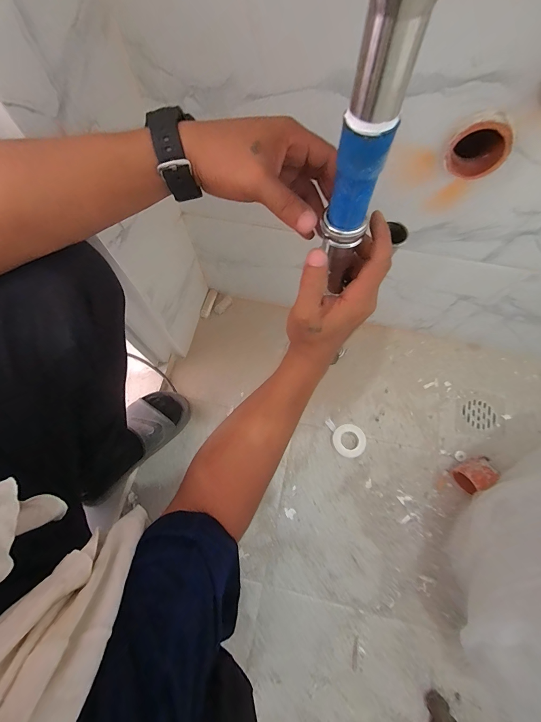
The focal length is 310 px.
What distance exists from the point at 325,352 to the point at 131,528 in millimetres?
267

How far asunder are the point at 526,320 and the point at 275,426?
1.912 ft

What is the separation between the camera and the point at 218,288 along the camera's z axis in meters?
0.75

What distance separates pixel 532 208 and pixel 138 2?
1.648ft

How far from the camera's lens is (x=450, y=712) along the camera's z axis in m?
0.49

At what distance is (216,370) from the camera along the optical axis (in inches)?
27.87

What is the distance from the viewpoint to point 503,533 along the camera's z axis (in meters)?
0.43

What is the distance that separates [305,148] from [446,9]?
0.16 meters

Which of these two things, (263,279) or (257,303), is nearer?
(263,279)

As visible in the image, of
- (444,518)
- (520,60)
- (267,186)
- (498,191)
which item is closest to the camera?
(267,186)

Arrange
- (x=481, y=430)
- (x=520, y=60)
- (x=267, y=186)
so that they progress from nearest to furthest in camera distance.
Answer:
(x=267, y=186) → (x=520, y=60) → (x=481, y=430)

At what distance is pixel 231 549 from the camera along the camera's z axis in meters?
0.33

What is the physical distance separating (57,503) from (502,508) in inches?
22.91

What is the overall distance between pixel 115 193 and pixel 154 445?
1.546ft

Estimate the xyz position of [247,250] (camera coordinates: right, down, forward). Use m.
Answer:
(-0.045, -0.214, 0.595)

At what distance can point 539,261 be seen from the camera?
467 mm

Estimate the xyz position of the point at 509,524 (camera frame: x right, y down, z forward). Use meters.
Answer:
(0.332, 0.228, 0.426)

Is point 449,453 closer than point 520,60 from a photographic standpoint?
No

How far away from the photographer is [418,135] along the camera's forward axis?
1.143 feet

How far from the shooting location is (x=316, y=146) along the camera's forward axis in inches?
10.27

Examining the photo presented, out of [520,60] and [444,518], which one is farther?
[444,518]

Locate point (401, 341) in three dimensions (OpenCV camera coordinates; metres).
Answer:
(0.310, -0.046, 0.722)

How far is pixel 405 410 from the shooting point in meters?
0.67
